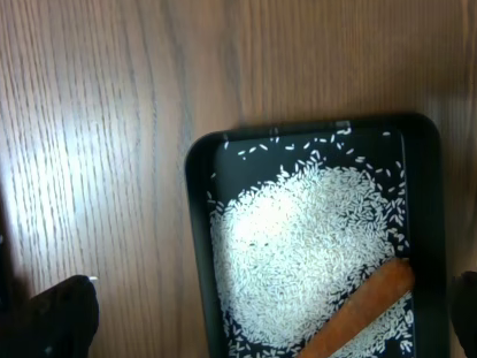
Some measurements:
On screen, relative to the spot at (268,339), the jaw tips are higher.
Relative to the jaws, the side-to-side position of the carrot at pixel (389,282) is 9.6 centimeters right.
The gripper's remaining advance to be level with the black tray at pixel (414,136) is 20.8 centimeters.
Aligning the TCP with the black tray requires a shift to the right.
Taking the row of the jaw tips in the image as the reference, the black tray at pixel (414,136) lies above it.
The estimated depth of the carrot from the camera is 30.0 centimeters.
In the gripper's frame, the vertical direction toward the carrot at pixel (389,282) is down.
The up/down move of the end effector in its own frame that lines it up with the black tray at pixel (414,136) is 4.1 centimeters down.
